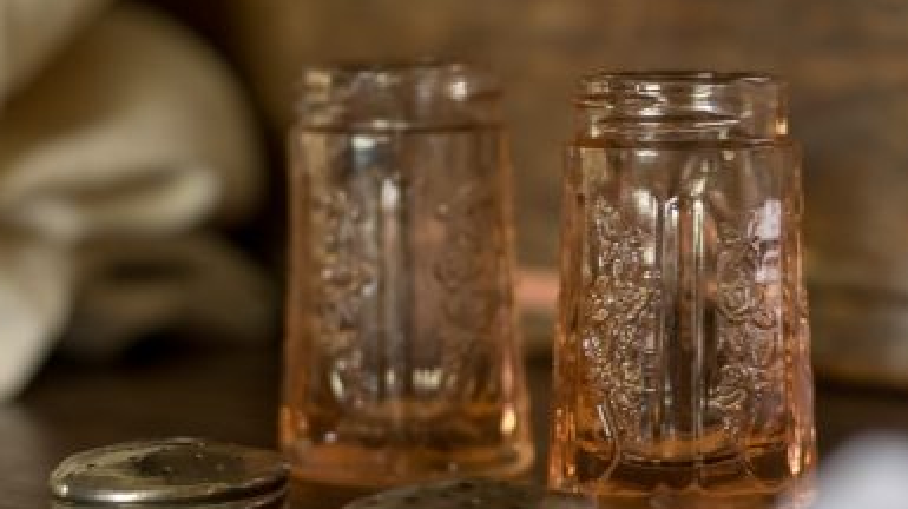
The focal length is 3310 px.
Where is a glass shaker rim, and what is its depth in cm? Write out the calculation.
Position in the image: (682, 104)
Endpoints: (574, 104), (786, 104)
Apparent size = 786 - 574 = 212 px
True size ≈ 3.5 cm
Depth = focal length × true size / apparent size = 3310 × 3.5 / 212 = 54.6 cm
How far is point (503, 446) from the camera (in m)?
0.599
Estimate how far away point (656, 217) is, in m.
0.547
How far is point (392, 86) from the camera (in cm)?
60.8
